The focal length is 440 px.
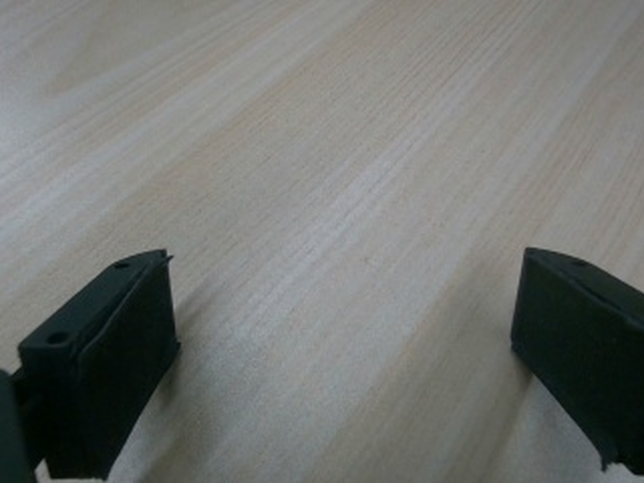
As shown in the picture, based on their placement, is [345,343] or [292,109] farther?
[292,109]

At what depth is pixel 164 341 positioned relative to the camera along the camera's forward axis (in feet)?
0.276

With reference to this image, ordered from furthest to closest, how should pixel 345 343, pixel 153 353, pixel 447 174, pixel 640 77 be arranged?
pixel 640 77
pixel 447 174
pixel 345 343
pixel 153 353

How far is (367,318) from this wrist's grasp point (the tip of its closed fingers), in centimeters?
1.5

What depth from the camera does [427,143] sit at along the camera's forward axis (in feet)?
0.434

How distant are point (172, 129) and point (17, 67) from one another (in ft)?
0.209

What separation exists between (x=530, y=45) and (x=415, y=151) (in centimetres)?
6.8

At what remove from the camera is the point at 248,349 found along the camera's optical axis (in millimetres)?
101

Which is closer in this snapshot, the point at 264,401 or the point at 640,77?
the point at 264,401

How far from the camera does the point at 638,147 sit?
134mm

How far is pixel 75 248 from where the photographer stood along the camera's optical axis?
0.365 feet

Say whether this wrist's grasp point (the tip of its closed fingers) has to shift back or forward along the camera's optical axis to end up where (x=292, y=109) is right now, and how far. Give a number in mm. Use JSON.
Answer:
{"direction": "forward", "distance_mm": 24}

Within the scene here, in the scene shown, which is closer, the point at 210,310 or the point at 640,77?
the point at 210,310

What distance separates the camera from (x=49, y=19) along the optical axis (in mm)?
157

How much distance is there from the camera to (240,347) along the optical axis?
0.101 m

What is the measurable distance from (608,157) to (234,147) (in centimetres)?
11.1

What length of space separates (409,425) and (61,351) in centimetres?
7.0

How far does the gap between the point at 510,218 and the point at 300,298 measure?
0.061 meters

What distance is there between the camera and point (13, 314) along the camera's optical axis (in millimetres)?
102

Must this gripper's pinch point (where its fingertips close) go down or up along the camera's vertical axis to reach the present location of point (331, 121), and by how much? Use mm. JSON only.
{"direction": "up", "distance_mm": 45}

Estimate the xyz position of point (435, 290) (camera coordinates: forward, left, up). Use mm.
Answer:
(109, -28, -12)

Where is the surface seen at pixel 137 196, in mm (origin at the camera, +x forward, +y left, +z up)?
(120, 51, 13)

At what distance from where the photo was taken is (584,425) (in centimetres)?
7.4

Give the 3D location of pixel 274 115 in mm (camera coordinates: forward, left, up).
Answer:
(136, 15, 39)

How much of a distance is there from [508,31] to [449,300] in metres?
0.110

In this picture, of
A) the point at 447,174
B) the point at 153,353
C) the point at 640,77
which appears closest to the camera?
the point at 153,353

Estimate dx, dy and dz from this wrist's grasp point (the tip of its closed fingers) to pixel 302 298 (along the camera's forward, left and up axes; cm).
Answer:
(-0.7, 1.1, -0.6)
